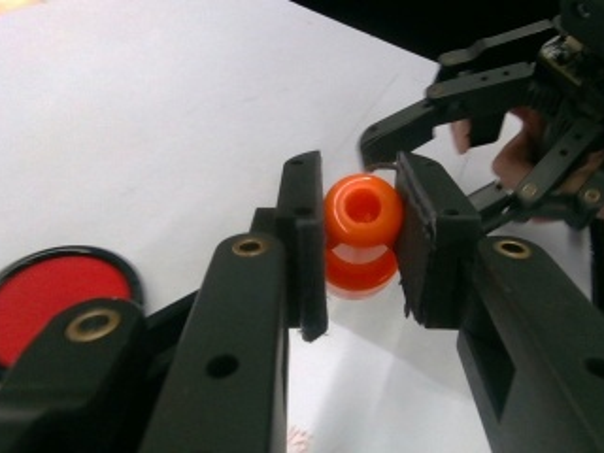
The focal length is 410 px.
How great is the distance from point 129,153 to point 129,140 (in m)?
0.013

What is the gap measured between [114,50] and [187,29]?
0.075 meters

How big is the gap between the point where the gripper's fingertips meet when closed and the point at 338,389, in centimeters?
12.0

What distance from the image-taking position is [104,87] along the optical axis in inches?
12.16

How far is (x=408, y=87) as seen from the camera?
1.285 ft

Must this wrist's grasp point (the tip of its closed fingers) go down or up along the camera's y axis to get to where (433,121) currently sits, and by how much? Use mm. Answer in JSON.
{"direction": "up", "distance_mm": 46}

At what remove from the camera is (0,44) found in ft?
1.048

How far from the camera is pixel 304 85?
1.183ft

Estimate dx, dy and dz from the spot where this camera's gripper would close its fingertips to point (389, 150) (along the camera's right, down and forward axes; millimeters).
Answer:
(30, -32, 87)

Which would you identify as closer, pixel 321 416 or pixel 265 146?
pixel 321 416

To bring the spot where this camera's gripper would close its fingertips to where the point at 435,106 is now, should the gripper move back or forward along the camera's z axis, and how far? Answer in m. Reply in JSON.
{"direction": "forward", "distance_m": 0.083}

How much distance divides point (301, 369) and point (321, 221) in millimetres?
134

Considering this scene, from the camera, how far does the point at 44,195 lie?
9.41 inches

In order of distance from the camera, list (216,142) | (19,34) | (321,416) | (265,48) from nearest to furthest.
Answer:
1. (321,416)
2. (216,142)
3. (19,34)
4. (265,48)

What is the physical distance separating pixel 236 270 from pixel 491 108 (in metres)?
0.175

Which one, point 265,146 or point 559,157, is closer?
point 559,157

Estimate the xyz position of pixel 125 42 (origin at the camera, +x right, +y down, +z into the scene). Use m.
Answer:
(-0.147, -0.154, 0.352)

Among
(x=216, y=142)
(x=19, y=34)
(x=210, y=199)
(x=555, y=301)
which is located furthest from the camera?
(x=19, y=34)

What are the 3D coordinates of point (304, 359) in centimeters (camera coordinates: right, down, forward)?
(0.2, 6.5, 20.1)

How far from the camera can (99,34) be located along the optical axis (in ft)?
1.153

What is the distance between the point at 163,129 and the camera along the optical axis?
0.292 meters

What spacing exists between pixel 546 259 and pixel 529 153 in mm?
176

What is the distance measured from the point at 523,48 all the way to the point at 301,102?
18.5cm

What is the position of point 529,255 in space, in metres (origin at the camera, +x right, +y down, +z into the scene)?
(0.041, 0.005, 0.072)

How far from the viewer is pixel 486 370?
73 millimetres

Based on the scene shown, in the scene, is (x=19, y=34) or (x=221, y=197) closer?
(x=221, y=197)

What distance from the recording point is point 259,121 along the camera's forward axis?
12.45 inches
